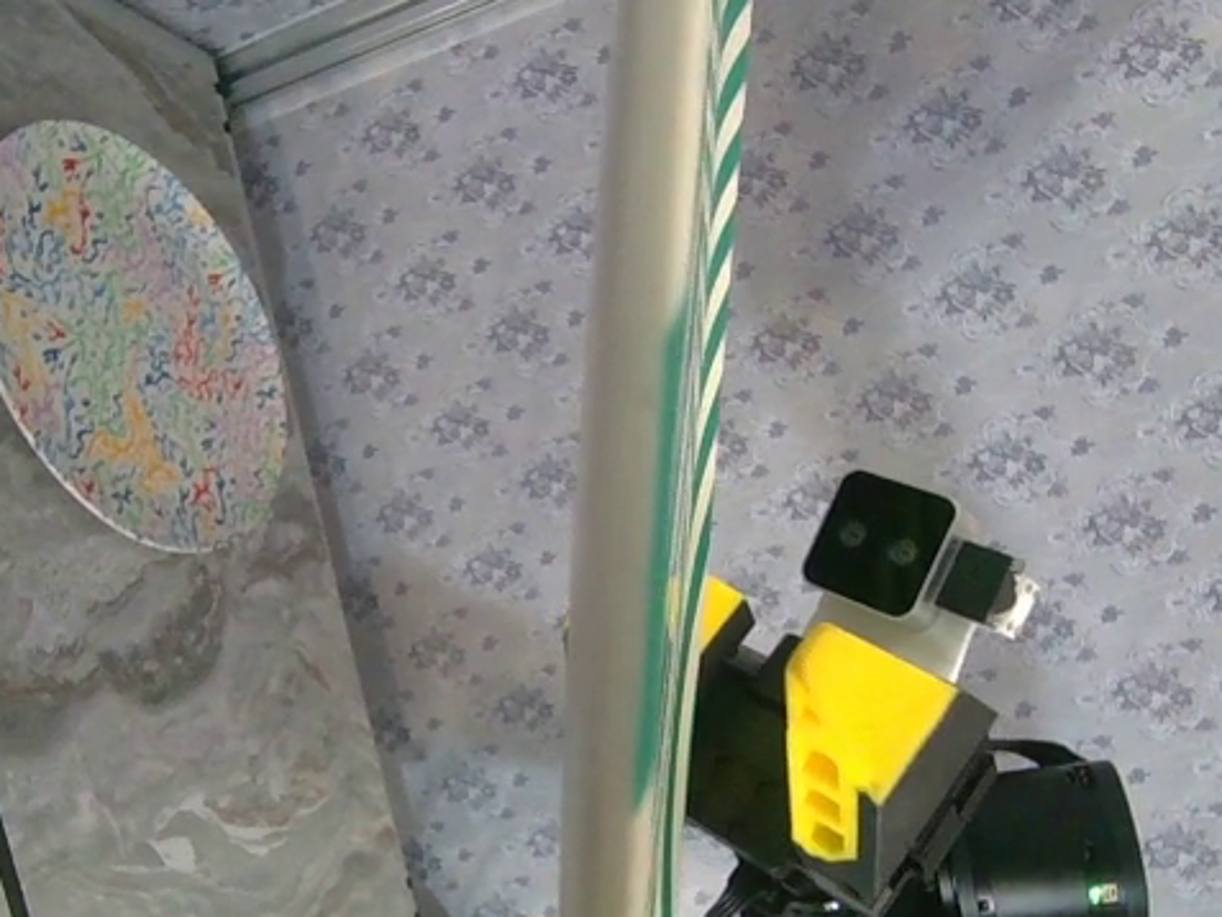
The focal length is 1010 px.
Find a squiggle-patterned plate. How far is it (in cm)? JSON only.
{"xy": [114, 306], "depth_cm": 57.9}
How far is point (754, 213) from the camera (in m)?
0.71
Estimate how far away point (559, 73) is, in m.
0.73
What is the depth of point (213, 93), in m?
0.74
